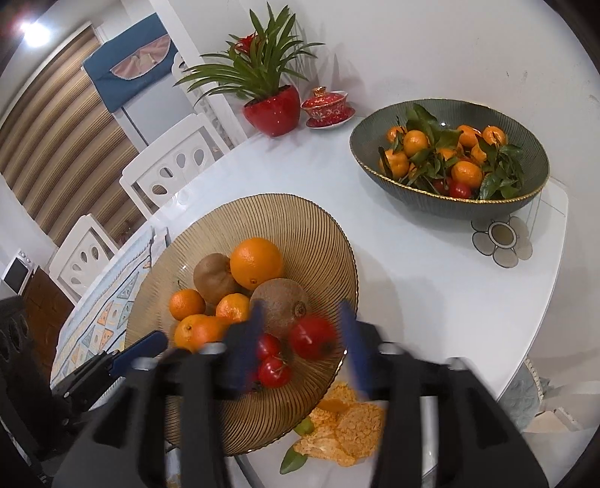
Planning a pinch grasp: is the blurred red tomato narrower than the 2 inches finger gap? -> Yep
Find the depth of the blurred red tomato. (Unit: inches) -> About 6.6 inches from the camera.
